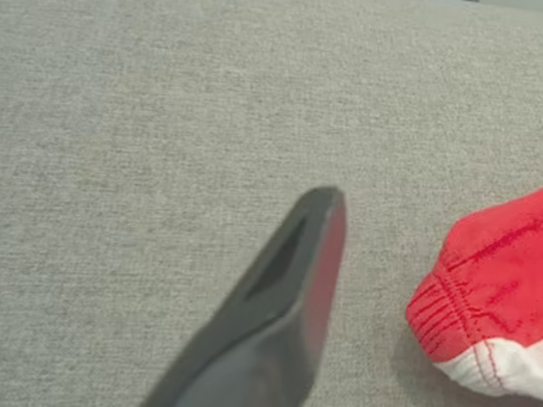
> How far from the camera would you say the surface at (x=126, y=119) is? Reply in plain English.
287 mm, roughly.
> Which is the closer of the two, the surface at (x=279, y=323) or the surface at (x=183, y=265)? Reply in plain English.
Should be the surface at (x=279, y=323).
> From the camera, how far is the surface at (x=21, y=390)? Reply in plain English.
Estimated at 208 mm.
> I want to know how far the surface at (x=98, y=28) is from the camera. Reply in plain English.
Estimated at 337 mm.
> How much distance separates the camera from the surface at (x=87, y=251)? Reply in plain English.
240 mm, roughly.
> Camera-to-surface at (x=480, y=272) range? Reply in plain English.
Roughly 195 mm.
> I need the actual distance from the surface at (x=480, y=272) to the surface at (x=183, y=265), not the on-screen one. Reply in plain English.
They're about 97 mm apart.
